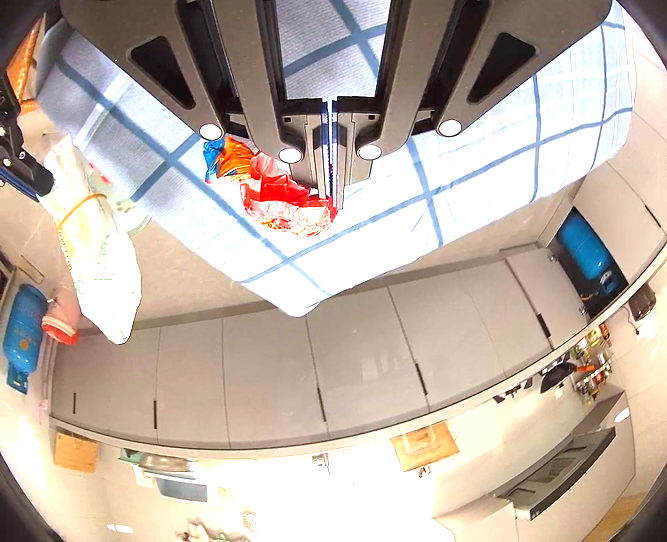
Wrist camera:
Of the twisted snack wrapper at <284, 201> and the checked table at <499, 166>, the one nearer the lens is the twisted snack wrapper.
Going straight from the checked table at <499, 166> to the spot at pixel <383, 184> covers 7 inches.
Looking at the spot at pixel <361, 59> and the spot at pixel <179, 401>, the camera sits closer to the spot at pixel <361, 59>.
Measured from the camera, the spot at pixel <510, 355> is 40 inches away.
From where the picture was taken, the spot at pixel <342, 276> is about 16 inches away.
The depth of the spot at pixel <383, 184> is 11 inches.
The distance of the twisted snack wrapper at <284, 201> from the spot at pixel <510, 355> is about 53 inches.
